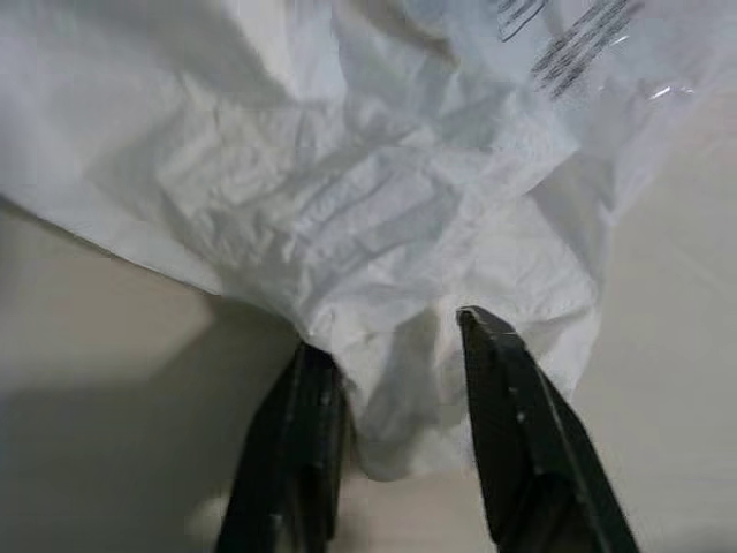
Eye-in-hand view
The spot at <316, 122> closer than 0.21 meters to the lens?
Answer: yes
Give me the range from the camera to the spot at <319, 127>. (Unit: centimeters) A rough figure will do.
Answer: 9 centimeters
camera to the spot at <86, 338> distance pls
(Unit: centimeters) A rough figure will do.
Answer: 8 centimeters
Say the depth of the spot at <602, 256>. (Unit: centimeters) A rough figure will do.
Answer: 13 centimeters
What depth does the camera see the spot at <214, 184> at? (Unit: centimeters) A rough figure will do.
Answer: 8 centimeters
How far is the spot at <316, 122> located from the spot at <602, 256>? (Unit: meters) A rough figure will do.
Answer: 0.09 meters
